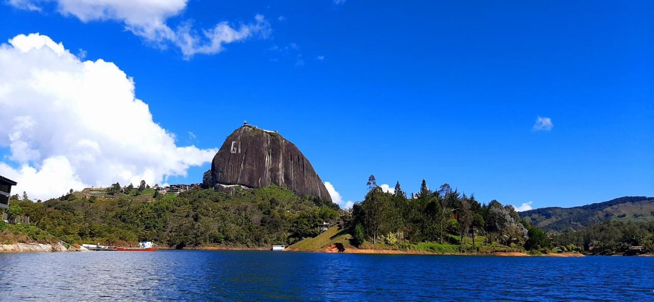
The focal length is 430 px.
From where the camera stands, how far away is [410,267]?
7981cm

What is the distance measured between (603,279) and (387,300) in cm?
4322

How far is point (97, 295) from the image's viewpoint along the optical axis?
1495 inches

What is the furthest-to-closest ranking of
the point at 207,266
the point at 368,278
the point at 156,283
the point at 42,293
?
the point at 207,266 → the point at 368,278 → the point at 156,283 → the point at 42,293

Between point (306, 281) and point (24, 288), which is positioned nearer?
point (24, 288)

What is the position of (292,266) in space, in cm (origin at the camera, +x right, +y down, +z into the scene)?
(-626, 2075, 7738)

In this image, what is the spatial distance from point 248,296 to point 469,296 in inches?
821

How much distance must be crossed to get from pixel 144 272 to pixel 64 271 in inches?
397

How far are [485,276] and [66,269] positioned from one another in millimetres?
60349

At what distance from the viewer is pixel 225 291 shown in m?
41.7

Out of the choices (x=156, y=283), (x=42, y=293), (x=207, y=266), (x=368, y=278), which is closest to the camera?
(x=42, y=293)

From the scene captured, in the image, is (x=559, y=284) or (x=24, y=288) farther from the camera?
(x=559, y=284)

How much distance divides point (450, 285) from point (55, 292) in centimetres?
3984

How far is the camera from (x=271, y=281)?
50719 mm

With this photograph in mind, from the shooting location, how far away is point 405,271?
232 feet

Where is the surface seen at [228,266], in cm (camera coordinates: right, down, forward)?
(-1724, 2033, 7581)

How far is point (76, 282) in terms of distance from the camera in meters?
46.0

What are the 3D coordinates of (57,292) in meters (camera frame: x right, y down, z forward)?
(-23.85, 12.55, 38.34)

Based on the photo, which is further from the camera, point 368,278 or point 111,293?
point 368,278

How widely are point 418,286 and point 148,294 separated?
27.8m

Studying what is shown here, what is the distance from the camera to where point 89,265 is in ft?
232

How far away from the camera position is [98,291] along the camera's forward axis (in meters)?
40.2

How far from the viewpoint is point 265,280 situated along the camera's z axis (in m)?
51.8
